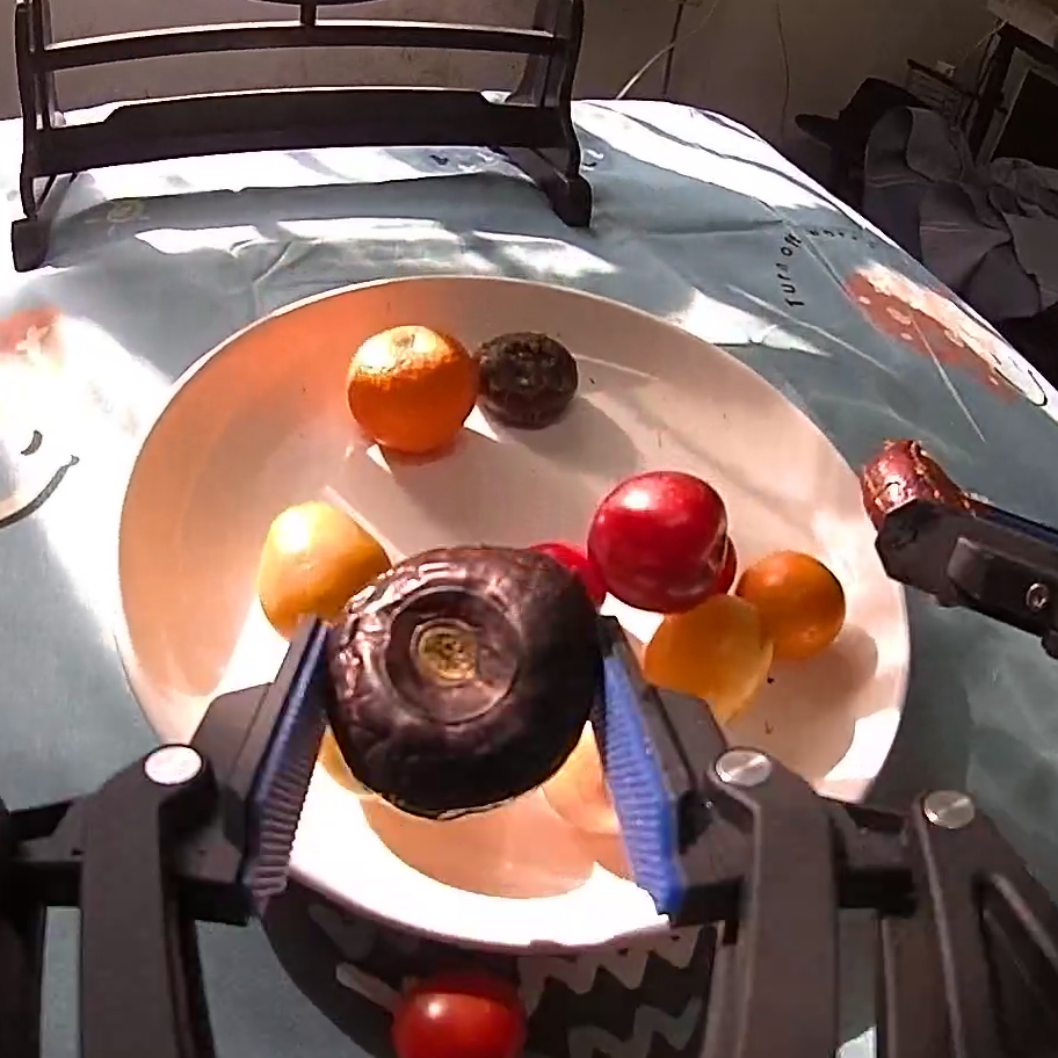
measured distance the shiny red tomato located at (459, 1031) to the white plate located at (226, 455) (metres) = 0.187
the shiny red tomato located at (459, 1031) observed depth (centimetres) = 11.4
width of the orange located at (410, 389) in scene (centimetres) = 4.5
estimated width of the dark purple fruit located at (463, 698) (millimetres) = 43
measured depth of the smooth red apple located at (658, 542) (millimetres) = 178
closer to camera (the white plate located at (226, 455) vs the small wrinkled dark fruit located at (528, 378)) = white plate
